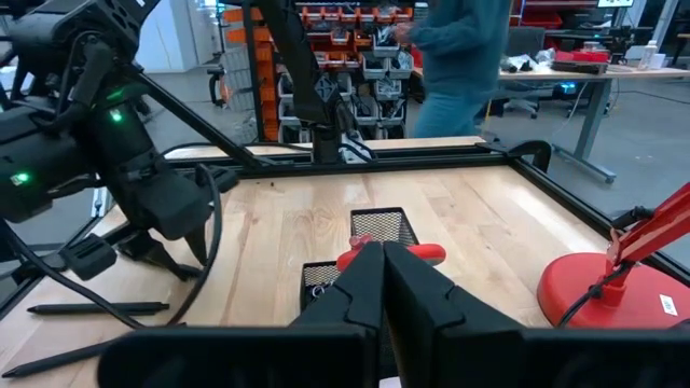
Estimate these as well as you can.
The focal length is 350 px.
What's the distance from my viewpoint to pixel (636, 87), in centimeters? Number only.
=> 488.3
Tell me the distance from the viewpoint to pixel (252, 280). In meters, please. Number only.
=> 0.401
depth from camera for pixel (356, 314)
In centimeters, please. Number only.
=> 6.1
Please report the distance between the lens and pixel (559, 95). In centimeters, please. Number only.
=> 376.2
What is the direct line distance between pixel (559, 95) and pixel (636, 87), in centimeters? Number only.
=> 216.5
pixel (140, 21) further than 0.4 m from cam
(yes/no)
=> No.
